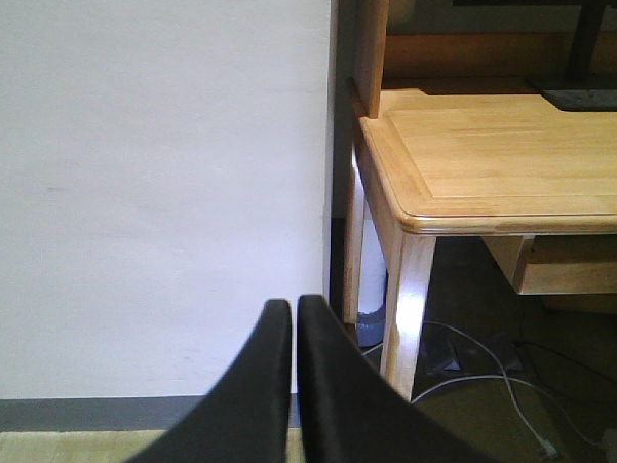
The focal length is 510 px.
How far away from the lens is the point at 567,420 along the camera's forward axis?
1.216 meters

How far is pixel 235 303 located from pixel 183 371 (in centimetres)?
20.7

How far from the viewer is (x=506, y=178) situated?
2.018 ft

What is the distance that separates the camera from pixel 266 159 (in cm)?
81.2

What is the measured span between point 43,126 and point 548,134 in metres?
0.740

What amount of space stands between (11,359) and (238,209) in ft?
1.862

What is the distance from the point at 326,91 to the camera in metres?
0.756

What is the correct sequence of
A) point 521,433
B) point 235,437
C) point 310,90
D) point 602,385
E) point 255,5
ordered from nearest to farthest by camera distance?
point 235,437 → point 255,5 → point 310,90 → point 521,433 → point 602,385

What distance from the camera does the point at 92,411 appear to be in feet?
3.535

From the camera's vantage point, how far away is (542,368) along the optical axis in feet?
4.392

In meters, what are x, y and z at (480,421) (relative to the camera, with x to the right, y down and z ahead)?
(0.393, 0.433, 1.213)

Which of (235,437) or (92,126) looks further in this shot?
(92,126)

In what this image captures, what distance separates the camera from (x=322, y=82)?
0.748m

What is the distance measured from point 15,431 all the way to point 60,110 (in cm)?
71.5

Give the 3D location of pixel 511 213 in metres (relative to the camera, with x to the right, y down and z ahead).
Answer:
(0.214, -0.020, 0.549)

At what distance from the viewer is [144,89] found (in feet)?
2.428

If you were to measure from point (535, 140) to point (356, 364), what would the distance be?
706 mm

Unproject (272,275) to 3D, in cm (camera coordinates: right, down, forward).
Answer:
(-6.6, 8.1, 93.5)

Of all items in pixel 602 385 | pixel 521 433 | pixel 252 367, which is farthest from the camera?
pixel 602 385

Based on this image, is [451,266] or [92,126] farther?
[451,266]

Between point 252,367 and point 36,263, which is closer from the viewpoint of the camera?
point 252,367

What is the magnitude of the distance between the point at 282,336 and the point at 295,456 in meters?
1.152

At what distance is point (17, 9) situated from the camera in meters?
0.669
